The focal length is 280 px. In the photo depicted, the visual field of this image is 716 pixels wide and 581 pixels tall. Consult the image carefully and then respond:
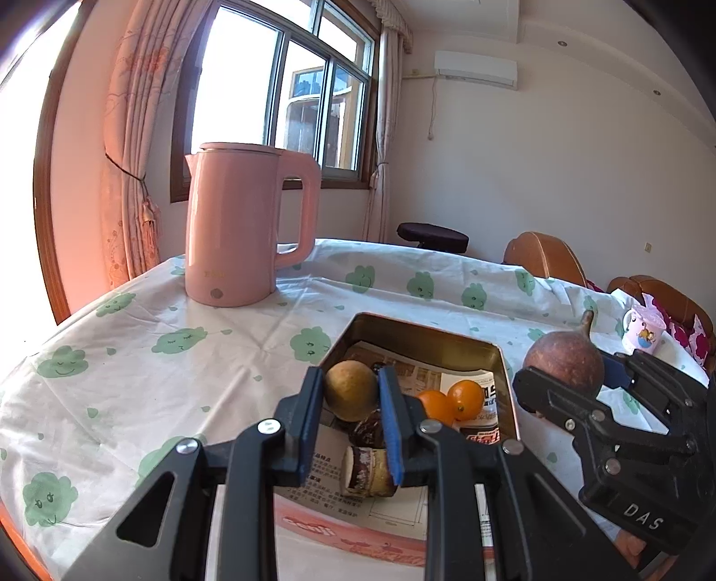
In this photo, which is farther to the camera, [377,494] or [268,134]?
[268,134]

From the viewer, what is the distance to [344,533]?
94mm

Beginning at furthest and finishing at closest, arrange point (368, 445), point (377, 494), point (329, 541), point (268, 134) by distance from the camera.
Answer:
point (268, 134) → point (368, 445) → point (377, 494) → point (329, 541)

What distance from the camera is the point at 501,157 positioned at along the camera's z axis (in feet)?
6.312

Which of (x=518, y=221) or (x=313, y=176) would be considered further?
(x=518, y=221)

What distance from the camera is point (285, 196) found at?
55.49 inches

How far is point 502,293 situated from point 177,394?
478 mm

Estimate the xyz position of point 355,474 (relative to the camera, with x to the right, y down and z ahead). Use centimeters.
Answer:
(0.3, 9.3, 13.1)

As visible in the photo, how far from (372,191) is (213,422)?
2.386 m

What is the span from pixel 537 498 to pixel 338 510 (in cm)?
12.7

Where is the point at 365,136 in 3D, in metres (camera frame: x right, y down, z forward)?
(0.130, -1.467, 2.034)

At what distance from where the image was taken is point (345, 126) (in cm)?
190.6

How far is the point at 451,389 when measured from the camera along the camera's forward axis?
20.6 cm

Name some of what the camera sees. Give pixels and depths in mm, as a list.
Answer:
- yellow-brown fruit [350,390]: 110 mm

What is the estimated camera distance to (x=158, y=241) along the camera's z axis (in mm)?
710

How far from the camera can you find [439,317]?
14.79 inches

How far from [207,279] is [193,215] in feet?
0.291

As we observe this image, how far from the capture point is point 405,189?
242.6cm
